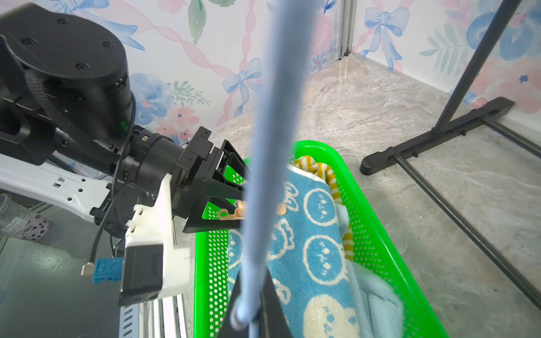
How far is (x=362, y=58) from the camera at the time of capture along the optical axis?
62.6 cm

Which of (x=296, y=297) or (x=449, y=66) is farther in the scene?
(x=449, y=66)

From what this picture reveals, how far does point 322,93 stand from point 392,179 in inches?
12.70

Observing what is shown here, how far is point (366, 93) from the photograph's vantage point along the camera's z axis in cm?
52.7

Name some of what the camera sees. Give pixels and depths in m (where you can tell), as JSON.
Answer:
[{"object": "yellow-striped towel", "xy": [324, 172], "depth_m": 0.320}, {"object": "pale blue hanger", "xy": [272, 116]}]

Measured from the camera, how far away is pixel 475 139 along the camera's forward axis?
1.234ft

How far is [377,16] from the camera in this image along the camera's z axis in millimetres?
547

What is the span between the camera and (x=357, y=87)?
551 mm

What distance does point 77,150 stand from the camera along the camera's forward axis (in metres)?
0.17

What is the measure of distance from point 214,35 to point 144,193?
1.606 ft

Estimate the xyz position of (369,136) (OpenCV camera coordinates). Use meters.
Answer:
(0.260, -0.071, 0.443)

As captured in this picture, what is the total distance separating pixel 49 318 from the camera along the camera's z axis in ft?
1.30

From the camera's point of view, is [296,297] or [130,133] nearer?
[130,133]

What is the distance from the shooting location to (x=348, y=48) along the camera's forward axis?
68.1cm

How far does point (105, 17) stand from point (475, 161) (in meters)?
0.80

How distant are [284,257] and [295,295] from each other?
1.45 inches

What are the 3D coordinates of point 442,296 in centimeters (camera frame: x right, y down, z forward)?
(25.7, 16.5, 26.5)

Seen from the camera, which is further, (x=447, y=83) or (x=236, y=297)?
(x=447, y=83)
